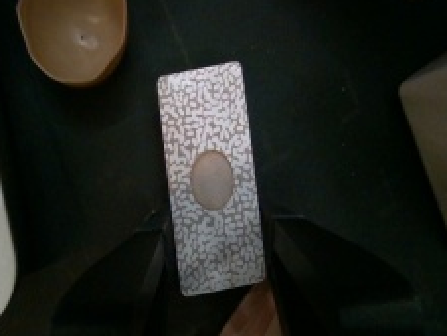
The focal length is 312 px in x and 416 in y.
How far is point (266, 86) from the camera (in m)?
0.154
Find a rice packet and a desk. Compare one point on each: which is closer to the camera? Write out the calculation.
Rice packet: at (210, 180), depth ≈ 12.3 cm
Desk: at (323, 105), depth ≈ 15.6 cm
Comparison: 12.3 < 15.6
Closer to the camera: rice packet
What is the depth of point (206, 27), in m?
0.153
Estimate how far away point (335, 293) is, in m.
0.074
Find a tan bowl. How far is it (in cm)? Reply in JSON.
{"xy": [72, 15], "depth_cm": 13.8}
